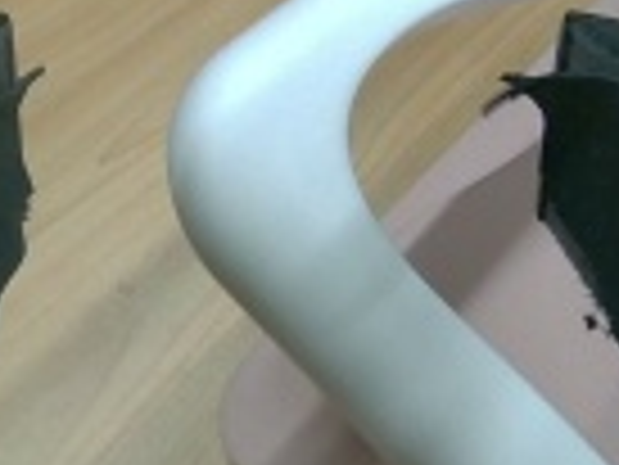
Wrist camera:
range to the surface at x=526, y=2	46 cm
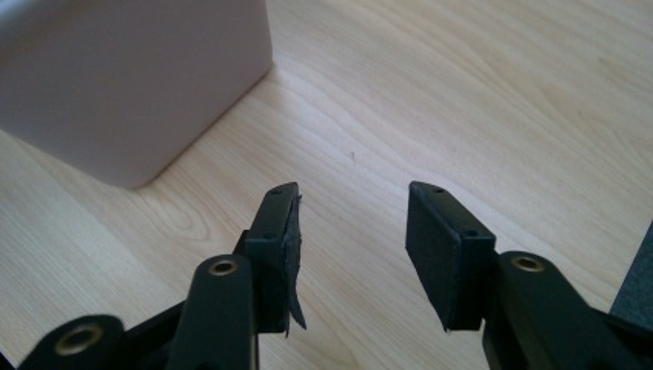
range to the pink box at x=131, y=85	16 cm
